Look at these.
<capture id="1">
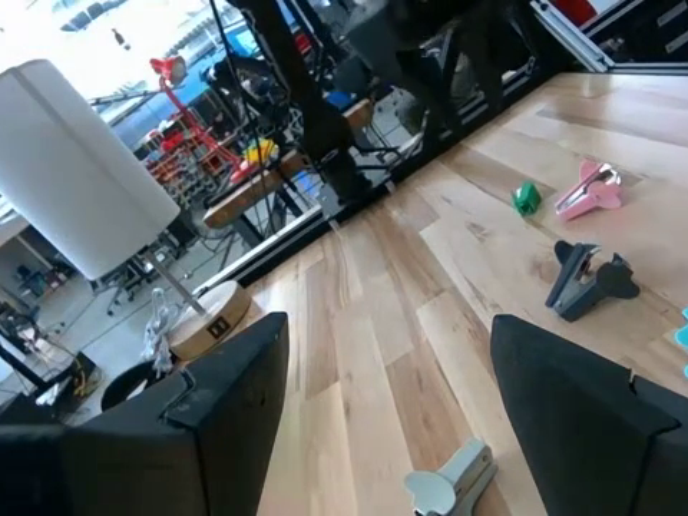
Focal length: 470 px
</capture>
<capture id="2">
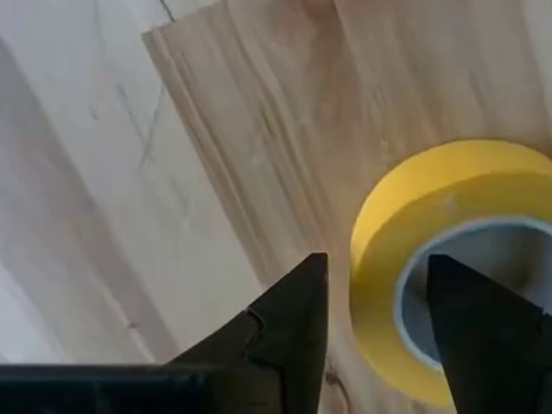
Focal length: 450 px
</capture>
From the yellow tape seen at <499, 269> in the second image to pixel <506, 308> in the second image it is 37 mm.
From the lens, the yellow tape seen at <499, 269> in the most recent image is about 105 mm away.
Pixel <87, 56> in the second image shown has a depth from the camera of 112 mm.
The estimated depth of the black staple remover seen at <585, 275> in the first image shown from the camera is 322 mm.
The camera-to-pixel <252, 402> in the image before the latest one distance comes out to 77 mm.
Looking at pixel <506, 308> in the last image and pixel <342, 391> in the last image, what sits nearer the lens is pixel <506, 308> in the last image.
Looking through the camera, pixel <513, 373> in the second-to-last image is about 95 mm away.
